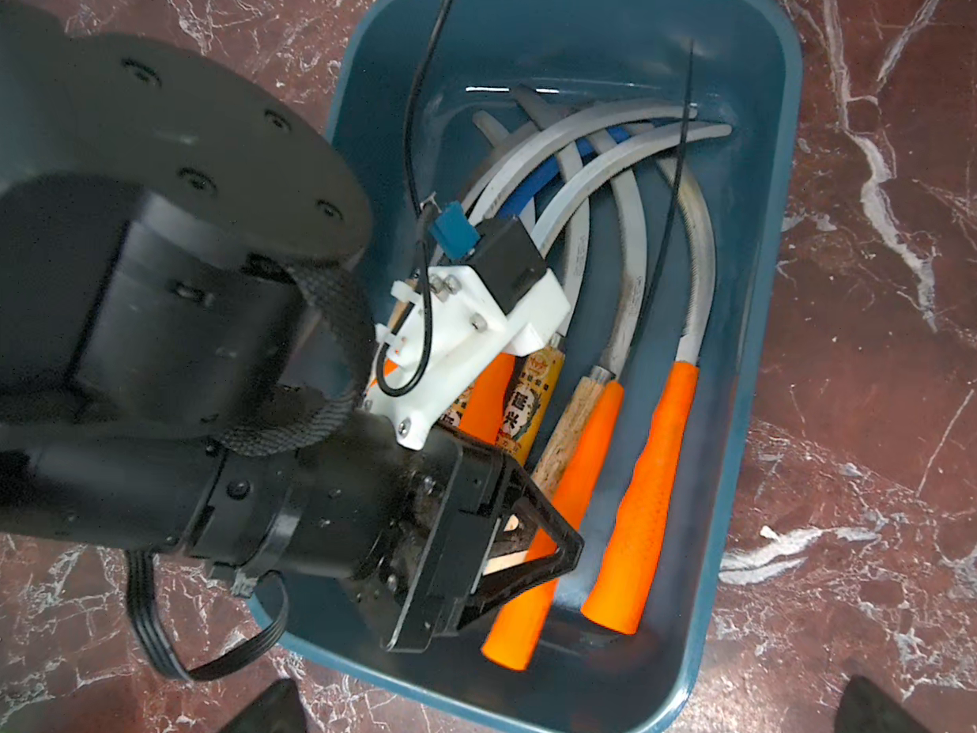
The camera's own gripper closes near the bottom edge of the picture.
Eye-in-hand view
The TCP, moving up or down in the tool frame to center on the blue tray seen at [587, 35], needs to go 5 inches up.
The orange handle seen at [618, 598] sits 8 inches from the gripper's fingertips.
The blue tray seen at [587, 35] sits 13 inches from the gripper's fingertips.
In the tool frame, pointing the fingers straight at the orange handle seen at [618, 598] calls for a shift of 1 inch right and 5 inches down.
